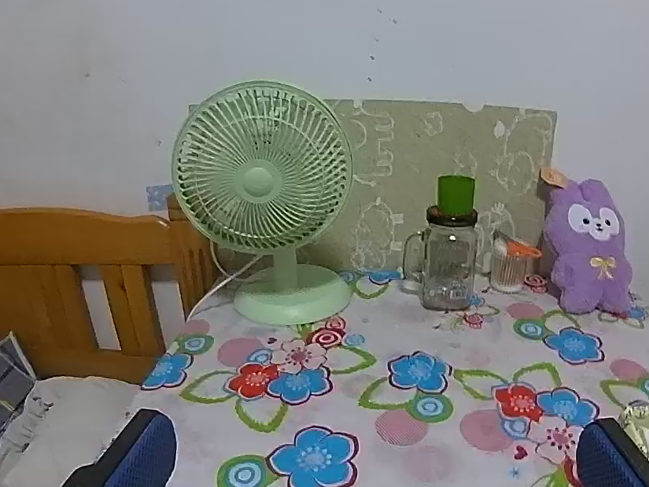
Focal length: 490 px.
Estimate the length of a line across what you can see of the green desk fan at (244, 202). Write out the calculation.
True size ~ 20.2 cm
Edges: (179, 202), (342, 203)
Size in the image = sqrt((342 - 179)**2 + (203 - 202)**2) = 163 px
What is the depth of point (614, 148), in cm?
73.3
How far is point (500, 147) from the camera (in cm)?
74.1
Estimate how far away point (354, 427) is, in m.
0.469
